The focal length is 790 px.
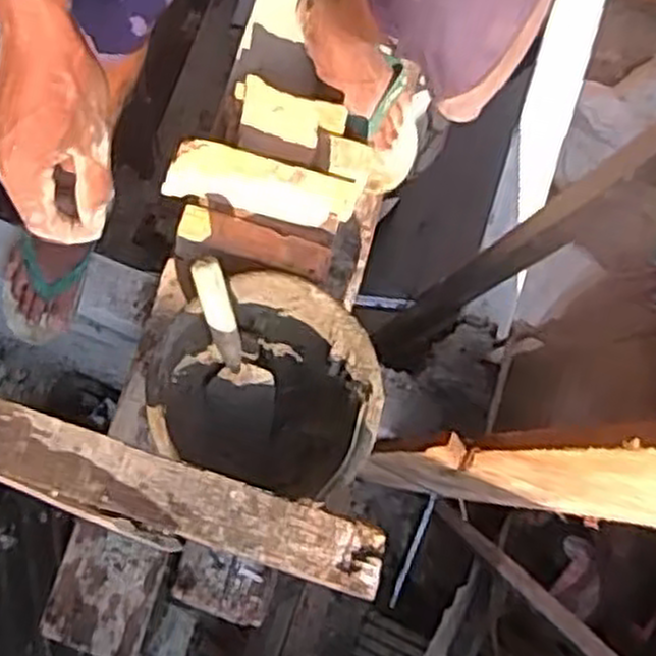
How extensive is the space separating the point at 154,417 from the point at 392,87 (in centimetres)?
55.2

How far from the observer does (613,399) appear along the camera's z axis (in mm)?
876

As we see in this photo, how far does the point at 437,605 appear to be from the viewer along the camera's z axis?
8.455ft

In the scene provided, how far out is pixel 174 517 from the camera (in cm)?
67.8

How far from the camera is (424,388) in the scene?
1.097m

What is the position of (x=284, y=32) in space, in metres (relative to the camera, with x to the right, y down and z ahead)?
(-0.064, -0.429, 1.119)

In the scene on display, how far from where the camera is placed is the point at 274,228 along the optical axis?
0.954 meters

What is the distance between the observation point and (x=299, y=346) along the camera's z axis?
968 mm

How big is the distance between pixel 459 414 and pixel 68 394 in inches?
75.07

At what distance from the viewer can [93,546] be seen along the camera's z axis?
3.090 ft

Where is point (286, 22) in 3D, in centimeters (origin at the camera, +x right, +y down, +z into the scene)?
(-6.1, -44.2, 111.8)

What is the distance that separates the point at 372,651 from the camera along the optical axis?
2702 millimetres

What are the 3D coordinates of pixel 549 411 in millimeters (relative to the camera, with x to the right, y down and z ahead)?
(246, 91, 999)

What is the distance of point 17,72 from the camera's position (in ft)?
1.392
